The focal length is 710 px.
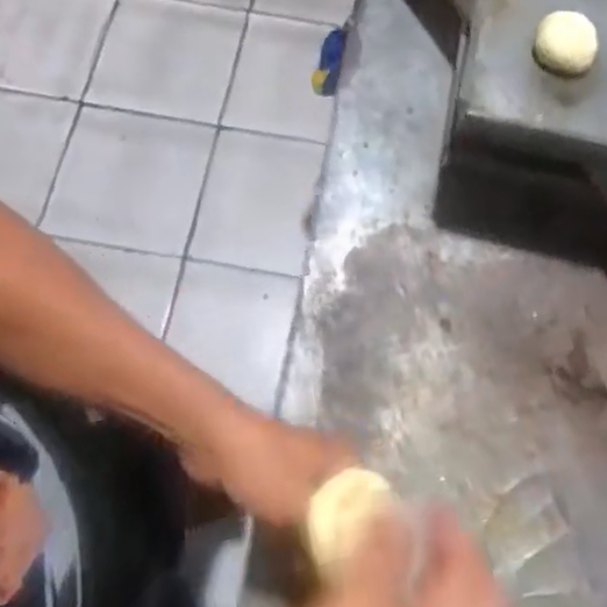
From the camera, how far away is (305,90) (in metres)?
1.61

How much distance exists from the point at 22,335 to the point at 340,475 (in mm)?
207

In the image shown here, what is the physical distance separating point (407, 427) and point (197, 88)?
1186mm

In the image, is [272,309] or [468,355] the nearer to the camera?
[468,355]

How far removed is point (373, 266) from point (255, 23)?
115.8 centimetres

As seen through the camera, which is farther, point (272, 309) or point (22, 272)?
point (272, 309)

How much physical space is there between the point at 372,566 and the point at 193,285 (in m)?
1.12

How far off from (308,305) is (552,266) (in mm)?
241

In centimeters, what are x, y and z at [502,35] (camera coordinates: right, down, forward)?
(18.2, -24.3, 60.6)

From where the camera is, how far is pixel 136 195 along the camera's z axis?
5.007 ft

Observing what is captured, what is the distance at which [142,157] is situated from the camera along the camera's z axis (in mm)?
1539

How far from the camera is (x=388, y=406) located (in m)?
0.67

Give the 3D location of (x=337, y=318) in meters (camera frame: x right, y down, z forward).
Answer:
(0.035, 0.011, 0.685)

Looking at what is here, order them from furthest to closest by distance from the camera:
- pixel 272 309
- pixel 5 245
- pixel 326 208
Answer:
pixel 272 309, pixel 326 208, pixel 5 245

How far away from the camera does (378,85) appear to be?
72.3 centimetres

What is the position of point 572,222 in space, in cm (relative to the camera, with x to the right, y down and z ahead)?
(26.4, -7.9, 67.2)

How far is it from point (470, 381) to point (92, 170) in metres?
1.10

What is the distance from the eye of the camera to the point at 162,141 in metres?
1.55

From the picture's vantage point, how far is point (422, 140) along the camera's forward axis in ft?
2.36

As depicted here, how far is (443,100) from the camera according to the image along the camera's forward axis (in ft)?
2.38

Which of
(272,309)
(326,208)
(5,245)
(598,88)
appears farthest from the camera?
(272,309)

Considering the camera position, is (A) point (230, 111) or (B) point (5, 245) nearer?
(B) point (5, 245)

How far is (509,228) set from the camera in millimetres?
688
